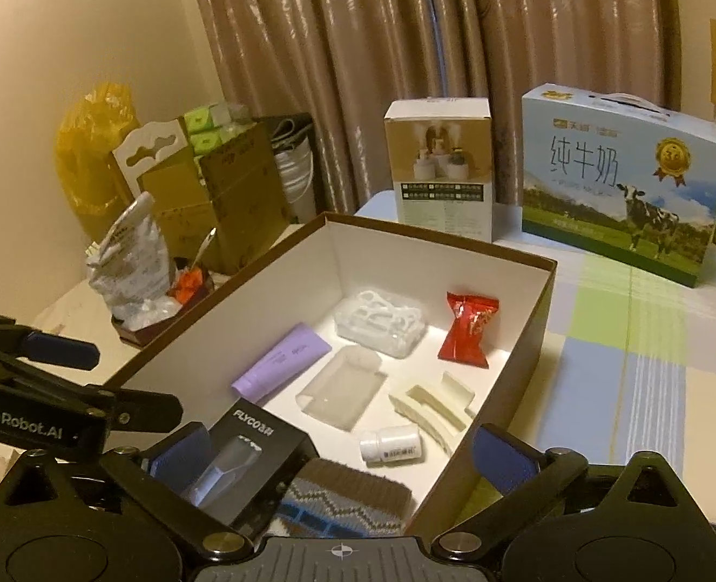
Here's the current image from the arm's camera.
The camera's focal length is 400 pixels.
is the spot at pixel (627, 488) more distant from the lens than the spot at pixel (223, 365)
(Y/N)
N
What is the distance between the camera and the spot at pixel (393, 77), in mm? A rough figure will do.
1362
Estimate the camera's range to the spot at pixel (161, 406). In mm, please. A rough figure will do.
171
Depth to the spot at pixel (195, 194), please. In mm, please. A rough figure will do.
1029
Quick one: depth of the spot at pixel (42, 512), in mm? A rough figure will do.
47
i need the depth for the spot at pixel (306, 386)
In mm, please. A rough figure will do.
386
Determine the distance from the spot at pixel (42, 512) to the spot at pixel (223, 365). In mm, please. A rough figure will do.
324
